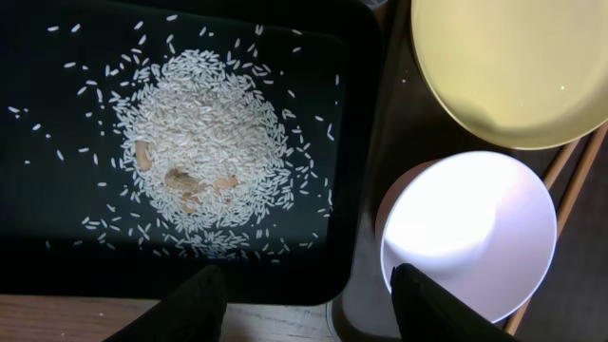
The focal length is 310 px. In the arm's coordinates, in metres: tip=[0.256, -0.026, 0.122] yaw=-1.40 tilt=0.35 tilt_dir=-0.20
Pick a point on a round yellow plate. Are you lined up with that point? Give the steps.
Round yellow plate: at (511, 53)
Where the gripper would land: (281, 195)
Error right in the picture ≈ 0.169 m
Error up in the picture ≈ 0.104 m
Picture right, in the arm's axes = (cos(yaw), sin(yaw)) = (cos(-1.40), sin(-1.40)) = (0.170, -0.985)
Picture up, in the arm's axes = (-sin(yaw), cos(yaw)) = (0.985, 0.170)
Move = error right · picture right + error up · picture up = 0.169 · (0.170, -0.985) + 0.104 · (0.985, 0.170) = (0.131, -0.149) m
Target = tip + move = (0.256, -0.026) + (0.131, -0.149) = (0.387, -0.175) m
Distance to move = √(0.131² + (-0.149)²) = 0.198 m
Lined up (within 0.02 m)? 0.198 ≥ 0.02, so no
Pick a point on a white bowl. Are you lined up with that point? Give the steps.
White bowl: at (467, 221)
Where the gripper would land: (281, 195)
Error right in the picture ≈ 0.144 m
Error up in the picture ≈ -0.023 m
Picture right, in the arm's axes = (cos(yaw), sin(yaw)) = (cos(-1.40), sin(-1.40)) = (0.170, -0.985)
Picture up, in the arm's axes = (-sin(yaw), cos(yaw)) = (0.985, 0.170)
Move = error right · picture right + error up · picture up = 0.144 · (0.170, -0.985) + (-0.023) · (0.985, 0.170) = (0.002, -0.146) m
Target = tip + move = (0.256, -0.026) + (0.002, -0.146) = (0.258, -0.172) m
Distance to move = √(0.002² + (-0.146)²) = 0.146 m
Lined up (within 0.02 m)? 0.146 ≥ 0.02, so no
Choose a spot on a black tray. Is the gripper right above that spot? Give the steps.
Black tray: at (51, 195)
Where the gripper would land: (281, 195)
Error right in the picture ≈ -0.154 m
Error up in the picture ≈ 0.002 m
Picture right, in the arm's axes = (cos(yaw), sin(yaw)) = (cos(-1.40), sin(-1.40)) = (0.170, -0.985)
Picture up, in the arm's axes = (-sin(yaw), cos(yaw)) = (0.985, 0.170)
Move = error right · picture right + error up · picture up = -0.154 · (0.170, -0.985) + 0.002 · (0.985, 0.170) = (-0.024, 0.152) m
Target = tip + move = (0.256, -0.026) + (-0.024, 0.152) = (0.232, 0.126) m
Distance to move = √((-0.024)² + 0.152²) = 0.154 m
Lined up (within 0.02 m)? 0.154 ≥ 0.02, so no
